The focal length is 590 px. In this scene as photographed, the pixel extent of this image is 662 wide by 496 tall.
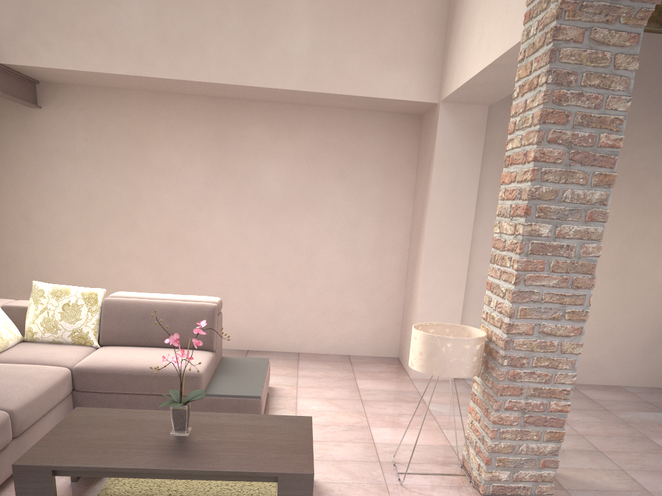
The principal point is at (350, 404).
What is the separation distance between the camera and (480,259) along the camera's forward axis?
503 cm

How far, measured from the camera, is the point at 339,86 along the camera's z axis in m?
4.52

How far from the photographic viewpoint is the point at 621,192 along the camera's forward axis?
4.94 meters

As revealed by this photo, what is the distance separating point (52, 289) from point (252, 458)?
244cm

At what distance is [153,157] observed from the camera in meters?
5.20

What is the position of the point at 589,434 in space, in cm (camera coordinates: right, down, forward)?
(170, 21, 417)

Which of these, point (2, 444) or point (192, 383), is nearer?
point (2, 444)

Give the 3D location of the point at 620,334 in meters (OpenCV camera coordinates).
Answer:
(2.46, -0.64, 5.34)

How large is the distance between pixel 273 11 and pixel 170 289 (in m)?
2.48

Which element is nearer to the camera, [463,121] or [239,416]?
[239,416]

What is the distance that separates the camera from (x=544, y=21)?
253 cm

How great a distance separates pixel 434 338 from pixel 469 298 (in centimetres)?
237

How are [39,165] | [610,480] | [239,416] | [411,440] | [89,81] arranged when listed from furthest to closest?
[39,165]
[89,81]
[411,440]
[610,480]
[239,416]

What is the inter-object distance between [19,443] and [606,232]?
15.4ft

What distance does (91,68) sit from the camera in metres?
4.36

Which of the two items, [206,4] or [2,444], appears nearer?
[2,444]

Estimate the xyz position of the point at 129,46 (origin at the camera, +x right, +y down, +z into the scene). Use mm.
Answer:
(-1636, -2648, 4334)

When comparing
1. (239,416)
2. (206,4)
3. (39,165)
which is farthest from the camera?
(39,165)

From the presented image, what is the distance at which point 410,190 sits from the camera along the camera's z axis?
5.45m

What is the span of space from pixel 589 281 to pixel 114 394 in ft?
9.16

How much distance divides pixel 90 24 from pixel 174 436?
3.48m

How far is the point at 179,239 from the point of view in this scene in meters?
5.44

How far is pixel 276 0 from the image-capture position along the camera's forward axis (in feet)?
14.1
